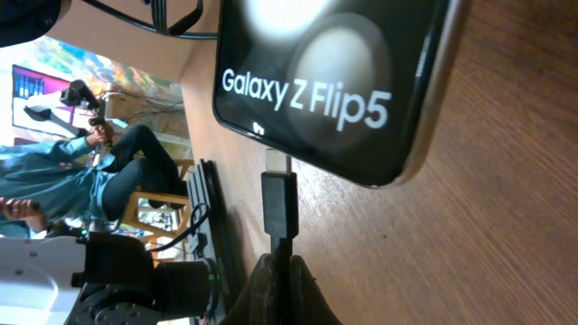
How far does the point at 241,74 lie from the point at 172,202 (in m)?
1.673

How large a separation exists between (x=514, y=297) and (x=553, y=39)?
137mm

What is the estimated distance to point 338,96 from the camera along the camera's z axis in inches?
2.51

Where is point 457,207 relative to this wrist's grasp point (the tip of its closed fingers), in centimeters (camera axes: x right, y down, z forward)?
(10.4, -0.7, 8.2)

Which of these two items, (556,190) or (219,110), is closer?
(219,110)

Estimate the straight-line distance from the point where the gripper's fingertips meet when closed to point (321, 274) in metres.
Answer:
0.173

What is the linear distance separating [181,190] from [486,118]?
5.282 ft

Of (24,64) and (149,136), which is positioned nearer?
(149,136)

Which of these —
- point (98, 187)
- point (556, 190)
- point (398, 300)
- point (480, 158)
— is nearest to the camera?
point (556, 190)

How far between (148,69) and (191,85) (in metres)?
0.125

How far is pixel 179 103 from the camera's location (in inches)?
85.14

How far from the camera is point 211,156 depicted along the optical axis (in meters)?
0.477

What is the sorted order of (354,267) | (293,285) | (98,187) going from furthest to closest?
(98,187), (354,267), (293,285)

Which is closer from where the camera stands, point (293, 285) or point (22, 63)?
point (293, 285)

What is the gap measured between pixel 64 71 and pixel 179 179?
1.083 metres

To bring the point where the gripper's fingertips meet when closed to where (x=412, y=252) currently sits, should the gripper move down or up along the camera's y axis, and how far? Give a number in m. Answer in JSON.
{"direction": "down", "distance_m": 0.026}

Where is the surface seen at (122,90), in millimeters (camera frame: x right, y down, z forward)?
(-1133, -489, 2011)

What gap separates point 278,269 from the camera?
82 mm

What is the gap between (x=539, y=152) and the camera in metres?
0.151

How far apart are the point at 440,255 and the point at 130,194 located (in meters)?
1.592

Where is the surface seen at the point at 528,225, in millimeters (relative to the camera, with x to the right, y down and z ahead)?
(125, 33, 149)

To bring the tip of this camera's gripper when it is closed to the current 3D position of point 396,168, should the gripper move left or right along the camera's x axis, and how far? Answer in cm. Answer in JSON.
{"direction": "right", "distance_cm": 2.2}

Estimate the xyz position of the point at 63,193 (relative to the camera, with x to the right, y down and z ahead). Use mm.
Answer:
(-1072, 155, 1396)

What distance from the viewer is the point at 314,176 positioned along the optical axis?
0.917ft

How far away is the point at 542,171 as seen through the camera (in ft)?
0.488

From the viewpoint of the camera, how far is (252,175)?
0.369m

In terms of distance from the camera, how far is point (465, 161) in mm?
178
